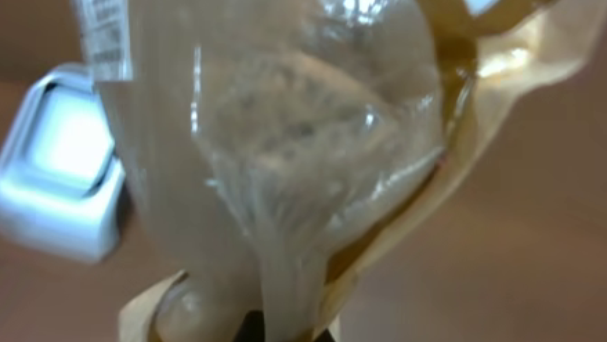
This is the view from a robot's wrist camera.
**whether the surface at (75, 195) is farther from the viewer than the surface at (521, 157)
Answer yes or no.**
No.

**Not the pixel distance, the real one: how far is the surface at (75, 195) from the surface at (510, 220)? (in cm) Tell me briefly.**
~39.3 cm

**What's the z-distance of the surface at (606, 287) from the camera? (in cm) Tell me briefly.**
The surface at (606, 287) sits about 42.4 cm away.

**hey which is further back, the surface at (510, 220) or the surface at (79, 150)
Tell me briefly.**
The more distant is the surface at (510, 220).

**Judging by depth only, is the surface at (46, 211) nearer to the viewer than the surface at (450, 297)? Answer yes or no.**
Yes.

